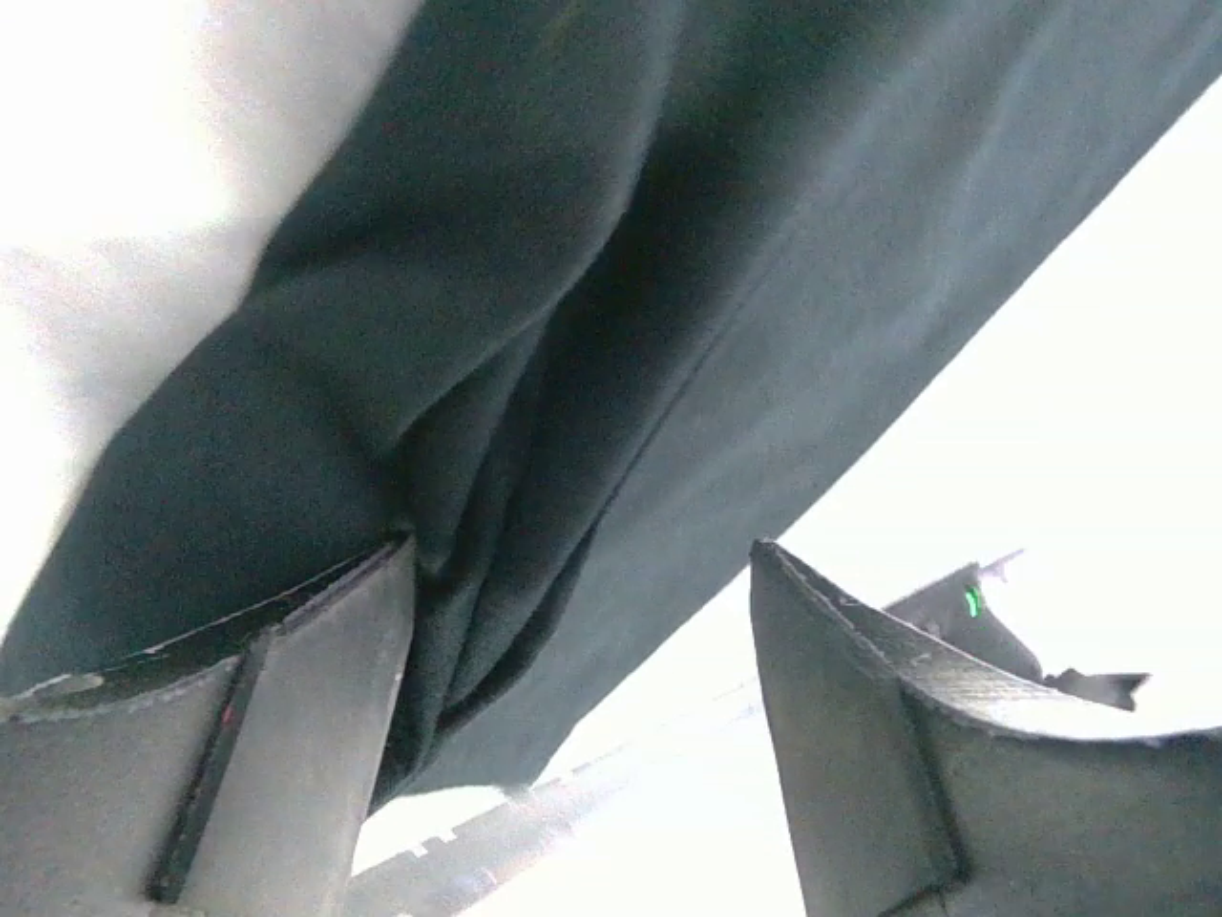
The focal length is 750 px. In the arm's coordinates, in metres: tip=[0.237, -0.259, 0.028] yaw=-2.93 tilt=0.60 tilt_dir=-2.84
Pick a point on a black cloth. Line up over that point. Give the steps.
Black cloth: at (625, 266)
Going straight down, the gripper lands at: (564, 534)
Error right in the picture ≈ 0.022 m
Error up in the picture ≈ 0.047 m
Picture right, in the arm's axes = (cos(yaw), sin(yaw)) = (cos(-2.93), sin(-2.93)) = (-0.978, -0.210)
Picture up, in the arm's axes = (-sin(yaw), cos(yaw)) = (0.210, -0.978)
Move = error right × picture right + error up × picture up = 0.022 × (-0.978, -0.210) + 0.047 × (0.210, -0.978) = (-0.012, -0.051) m
Target = tip + move = (0.237, -0.259) + (-0.012, -0.051) = (0.225, -0.310) m
Length of the move = √((-0.012)² + (-0.051)²) = 0.052 m
Lined up already (within 0.02 m)? 0.052 ≥ 0.02, so no
